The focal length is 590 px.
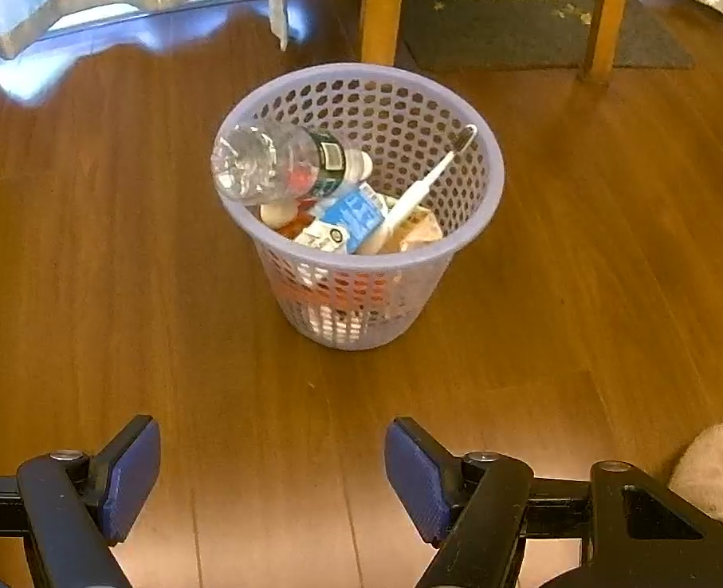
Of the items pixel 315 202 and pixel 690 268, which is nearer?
pixel 315 202

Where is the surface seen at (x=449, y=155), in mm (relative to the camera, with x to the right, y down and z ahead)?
(87, -131, 578)

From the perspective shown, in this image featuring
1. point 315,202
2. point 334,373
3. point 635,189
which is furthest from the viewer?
point 635,189

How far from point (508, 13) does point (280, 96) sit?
2.090 ft

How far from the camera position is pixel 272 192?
48.8 cm

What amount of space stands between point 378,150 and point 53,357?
440 mm

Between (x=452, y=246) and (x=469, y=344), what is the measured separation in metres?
0.214

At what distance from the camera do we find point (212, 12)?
100.1 centimetres

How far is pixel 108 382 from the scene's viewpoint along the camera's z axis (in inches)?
25.17

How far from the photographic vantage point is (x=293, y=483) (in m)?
0.595

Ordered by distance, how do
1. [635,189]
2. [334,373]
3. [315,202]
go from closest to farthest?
[315,202], [334,373], [635,189]

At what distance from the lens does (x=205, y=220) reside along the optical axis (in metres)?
0.758

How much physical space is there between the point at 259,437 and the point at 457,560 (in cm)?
57.1

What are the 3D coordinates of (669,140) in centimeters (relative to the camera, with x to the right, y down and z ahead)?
(50.3, -23.2, 86.6)

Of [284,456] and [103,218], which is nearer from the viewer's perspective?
[284,456]

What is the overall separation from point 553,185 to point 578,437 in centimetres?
34.4

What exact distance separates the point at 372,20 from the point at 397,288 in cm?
41.6

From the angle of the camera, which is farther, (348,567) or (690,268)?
(690,268)

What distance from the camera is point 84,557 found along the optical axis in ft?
0.206

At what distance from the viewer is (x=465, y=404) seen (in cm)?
64.5

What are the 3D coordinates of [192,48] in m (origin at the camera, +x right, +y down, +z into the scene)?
(-0.268, -0.412, 0.943)

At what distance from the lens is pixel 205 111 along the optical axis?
86.2cm

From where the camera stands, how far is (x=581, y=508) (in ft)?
0.303
